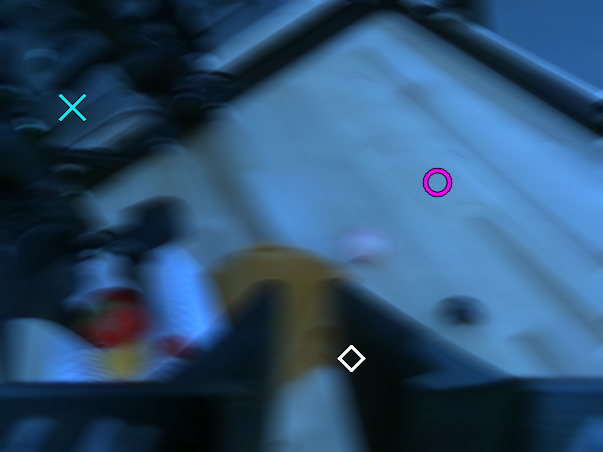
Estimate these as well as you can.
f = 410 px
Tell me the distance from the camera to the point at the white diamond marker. 8.5 cm
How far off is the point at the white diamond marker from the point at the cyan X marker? 343.4 cm
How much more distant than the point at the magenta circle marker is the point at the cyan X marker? 245.7 cm
